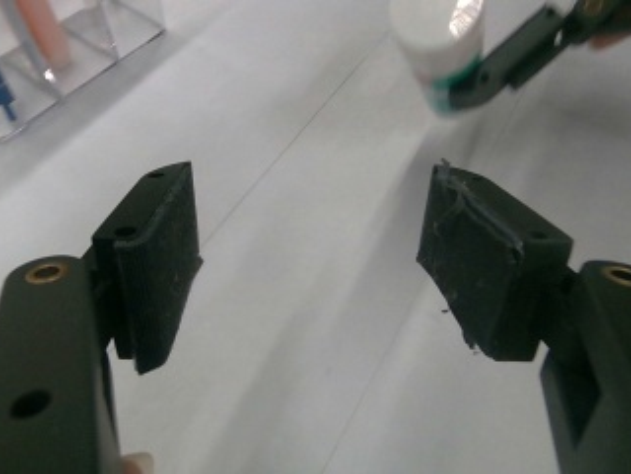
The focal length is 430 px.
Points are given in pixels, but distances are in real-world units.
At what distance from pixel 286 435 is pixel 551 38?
0.182 m

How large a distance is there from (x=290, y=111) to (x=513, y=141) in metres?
0.124

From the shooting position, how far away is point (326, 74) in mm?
257

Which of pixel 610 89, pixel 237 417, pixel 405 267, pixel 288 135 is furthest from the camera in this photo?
pixel 610 89

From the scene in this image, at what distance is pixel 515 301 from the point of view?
0.083 meters

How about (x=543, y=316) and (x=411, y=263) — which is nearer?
(x=543, y=316)

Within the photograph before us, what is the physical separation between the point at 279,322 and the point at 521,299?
0.368 feet

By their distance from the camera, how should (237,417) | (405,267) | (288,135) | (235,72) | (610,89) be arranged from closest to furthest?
(237,417) → (405,267) → (288,135) → (235,72) → (610,89)

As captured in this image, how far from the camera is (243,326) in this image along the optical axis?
17.6 centimetres

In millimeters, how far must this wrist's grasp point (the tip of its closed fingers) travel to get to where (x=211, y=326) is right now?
88

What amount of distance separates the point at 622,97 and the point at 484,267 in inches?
9.92

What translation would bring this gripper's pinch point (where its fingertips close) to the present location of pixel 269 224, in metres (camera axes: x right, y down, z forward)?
(-0.018, -0.001, 0.094)

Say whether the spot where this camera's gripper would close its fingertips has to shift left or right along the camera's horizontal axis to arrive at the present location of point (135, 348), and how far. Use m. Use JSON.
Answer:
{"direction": "left", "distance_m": 0.033}

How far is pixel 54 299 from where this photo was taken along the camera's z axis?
6.7 centimetres

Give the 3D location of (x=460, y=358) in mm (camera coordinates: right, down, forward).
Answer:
(59, 49, 179)

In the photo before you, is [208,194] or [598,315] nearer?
[598,315]

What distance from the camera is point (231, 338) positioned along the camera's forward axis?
0.567ft

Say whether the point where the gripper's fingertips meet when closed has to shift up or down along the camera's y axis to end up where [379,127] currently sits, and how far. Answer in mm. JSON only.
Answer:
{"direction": "up", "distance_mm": 56}

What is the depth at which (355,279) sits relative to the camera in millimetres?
192

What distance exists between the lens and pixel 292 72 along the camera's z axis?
0.256 metres

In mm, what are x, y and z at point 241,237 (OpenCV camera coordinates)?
(-34, 0, 196)

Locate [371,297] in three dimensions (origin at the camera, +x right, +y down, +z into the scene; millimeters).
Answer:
(24, 26, 189)

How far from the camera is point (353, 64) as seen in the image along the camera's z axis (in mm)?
264

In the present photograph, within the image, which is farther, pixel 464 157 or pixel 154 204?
pixel 464 157

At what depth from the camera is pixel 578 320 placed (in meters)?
0.076

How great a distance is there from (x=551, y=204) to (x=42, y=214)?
0.249m

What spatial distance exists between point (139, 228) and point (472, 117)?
22.1cm
